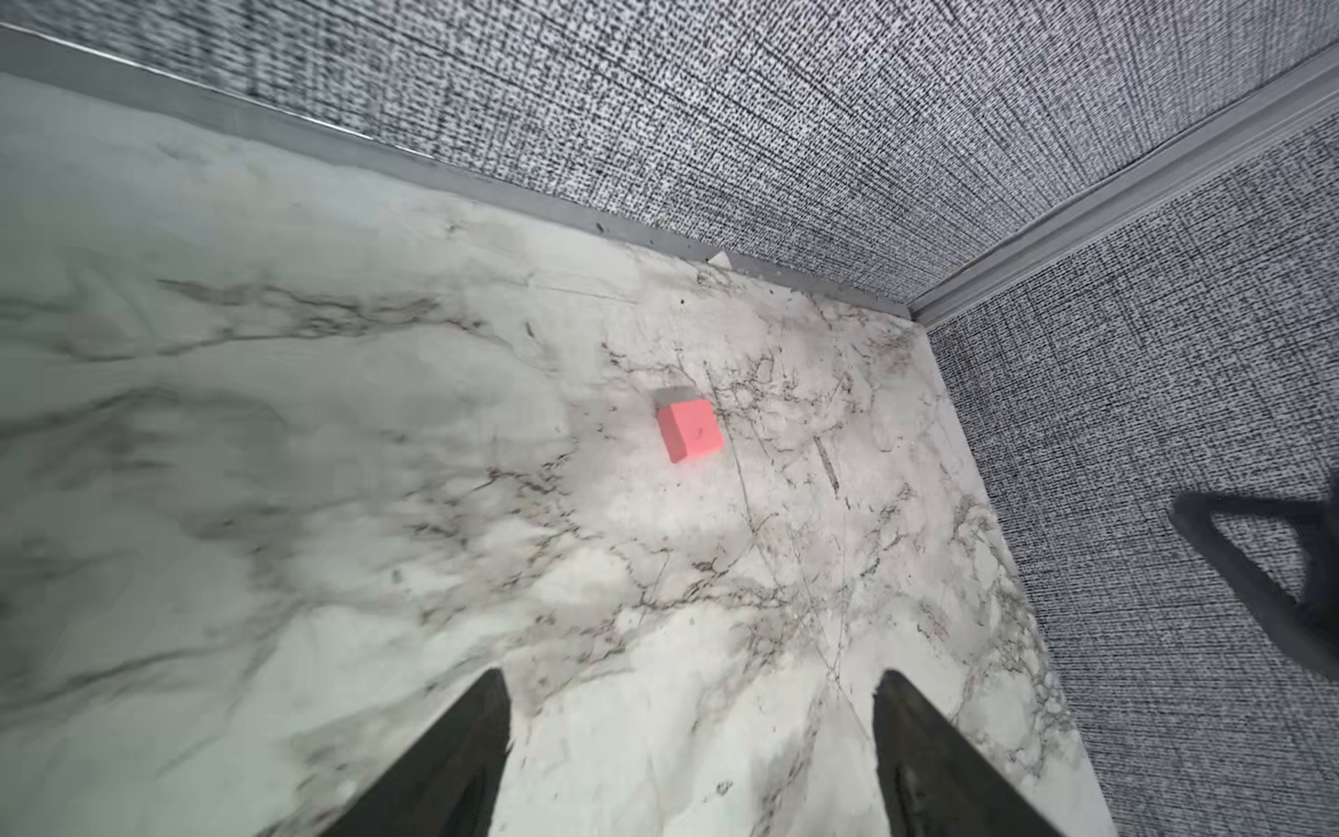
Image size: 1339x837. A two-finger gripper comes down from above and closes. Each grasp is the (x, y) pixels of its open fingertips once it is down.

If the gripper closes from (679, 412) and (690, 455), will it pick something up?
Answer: No

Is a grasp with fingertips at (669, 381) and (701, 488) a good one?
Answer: Yes

